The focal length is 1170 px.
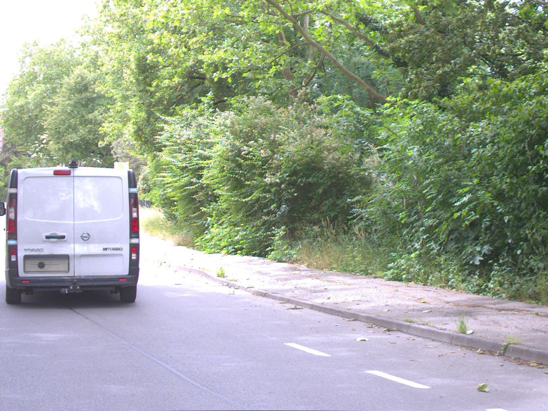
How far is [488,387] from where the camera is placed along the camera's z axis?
940 cm

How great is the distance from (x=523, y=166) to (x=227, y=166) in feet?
41.7

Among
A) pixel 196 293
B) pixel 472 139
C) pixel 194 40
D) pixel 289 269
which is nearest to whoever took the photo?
pixel 472 139

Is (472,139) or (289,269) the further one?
(289,269)

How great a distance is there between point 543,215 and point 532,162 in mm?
1058

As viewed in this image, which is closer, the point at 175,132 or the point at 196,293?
the point at 196,293

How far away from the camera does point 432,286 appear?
17545 millimetres

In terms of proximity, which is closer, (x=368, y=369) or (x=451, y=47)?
(x=368, y=369)

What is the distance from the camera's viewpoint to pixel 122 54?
1597 inches

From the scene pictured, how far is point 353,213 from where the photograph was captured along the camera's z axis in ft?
79.1

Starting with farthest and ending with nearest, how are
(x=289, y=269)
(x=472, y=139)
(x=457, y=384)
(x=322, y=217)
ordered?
(x=322, y=217) > (x=289, y=269) > (x=472, y=139) > (x=457, y=384)

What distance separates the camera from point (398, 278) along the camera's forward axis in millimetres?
18496

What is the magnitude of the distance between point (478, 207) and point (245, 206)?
457 inches

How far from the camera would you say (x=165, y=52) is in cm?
3657

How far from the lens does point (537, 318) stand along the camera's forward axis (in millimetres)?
13128

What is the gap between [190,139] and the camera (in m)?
32.7

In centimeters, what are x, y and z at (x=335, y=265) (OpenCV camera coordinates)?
(113, 111, 2180)

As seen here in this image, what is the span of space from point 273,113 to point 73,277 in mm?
17116

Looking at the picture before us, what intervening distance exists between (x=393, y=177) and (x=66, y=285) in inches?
304

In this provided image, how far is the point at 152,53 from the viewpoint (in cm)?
3577

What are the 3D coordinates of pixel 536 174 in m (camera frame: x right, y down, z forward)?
(3.40, -0.40, 15.27)

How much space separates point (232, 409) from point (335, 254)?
13636 mm

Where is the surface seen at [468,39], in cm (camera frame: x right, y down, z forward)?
(321, -272, 1941)
